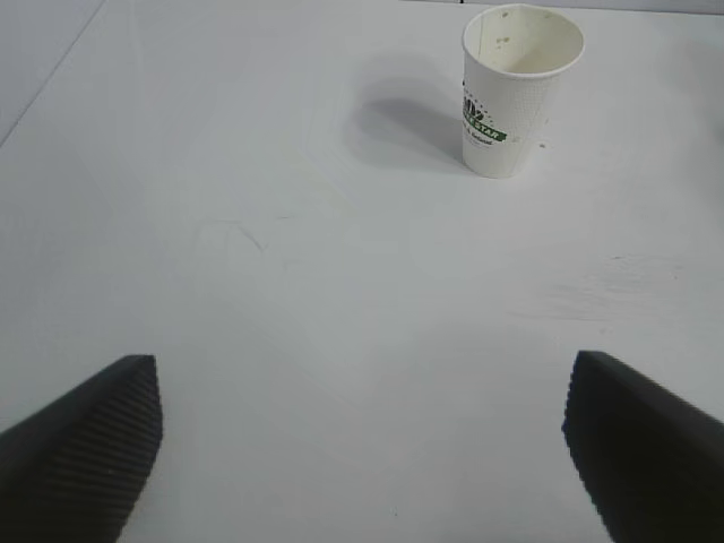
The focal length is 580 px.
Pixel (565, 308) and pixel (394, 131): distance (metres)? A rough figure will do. 0.22
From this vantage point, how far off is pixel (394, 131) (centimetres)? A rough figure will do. 52
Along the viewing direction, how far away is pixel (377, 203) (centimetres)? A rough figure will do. 47
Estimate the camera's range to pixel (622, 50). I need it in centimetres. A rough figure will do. 59
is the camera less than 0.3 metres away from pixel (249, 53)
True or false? false
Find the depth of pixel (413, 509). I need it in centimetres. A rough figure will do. 33
